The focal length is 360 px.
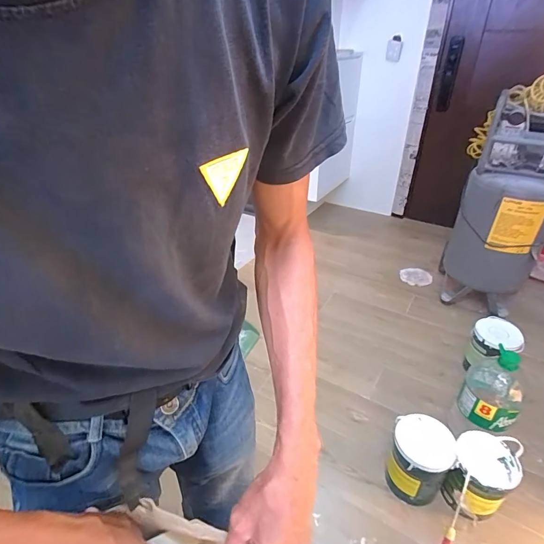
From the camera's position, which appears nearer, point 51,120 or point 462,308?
point 51,120

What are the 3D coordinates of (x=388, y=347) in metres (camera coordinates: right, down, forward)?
(0.605, 0.391, 1.860)

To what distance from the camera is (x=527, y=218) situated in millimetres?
1655

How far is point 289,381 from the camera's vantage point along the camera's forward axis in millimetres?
362

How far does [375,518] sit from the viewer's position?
3.631 ft

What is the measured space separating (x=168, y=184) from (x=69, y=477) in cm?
33.1

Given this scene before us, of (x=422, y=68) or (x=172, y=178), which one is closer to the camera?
(x=172, y=178)

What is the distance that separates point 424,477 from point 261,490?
0.946m

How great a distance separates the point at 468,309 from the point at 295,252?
1.907m

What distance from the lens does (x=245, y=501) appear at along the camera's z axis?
13.12 inches

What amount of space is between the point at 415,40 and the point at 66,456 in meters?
2.740

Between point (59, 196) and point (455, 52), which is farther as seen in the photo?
point (455, 52)

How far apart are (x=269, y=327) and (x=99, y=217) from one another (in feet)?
0.801

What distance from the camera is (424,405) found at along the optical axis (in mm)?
1473

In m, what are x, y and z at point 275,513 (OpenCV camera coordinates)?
(0.003, 0.216, 0.320)

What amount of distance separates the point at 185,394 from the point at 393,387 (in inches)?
53.76

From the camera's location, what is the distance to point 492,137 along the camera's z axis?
1.556 meters

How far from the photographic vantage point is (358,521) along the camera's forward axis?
1.096 m

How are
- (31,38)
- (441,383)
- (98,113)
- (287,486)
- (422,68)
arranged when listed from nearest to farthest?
1. (31,38)
2. (98,113)
3. (287,486)
4. (441,383)
5. (422,68)

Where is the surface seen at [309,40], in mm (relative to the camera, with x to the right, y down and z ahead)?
(24, -152, 236)

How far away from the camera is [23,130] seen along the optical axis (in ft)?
0.491

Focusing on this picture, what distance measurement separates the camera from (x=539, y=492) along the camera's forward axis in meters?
1.198

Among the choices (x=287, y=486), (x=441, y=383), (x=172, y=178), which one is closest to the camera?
(x=172, y=178)
